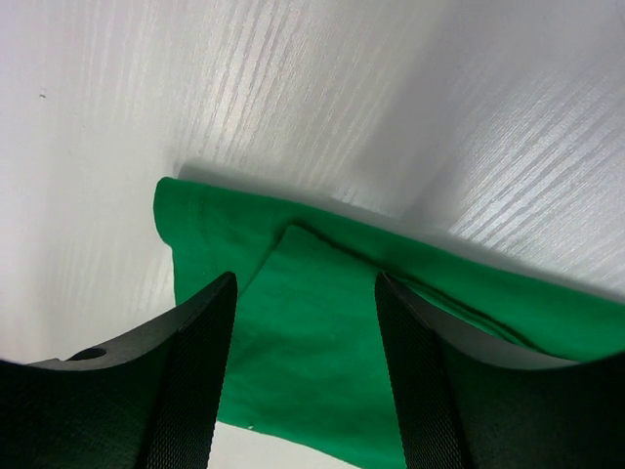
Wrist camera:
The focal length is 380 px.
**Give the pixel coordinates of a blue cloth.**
The camera can't see the blue cloth from here.

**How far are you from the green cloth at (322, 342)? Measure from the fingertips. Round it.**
Distance is 5 centimetres.

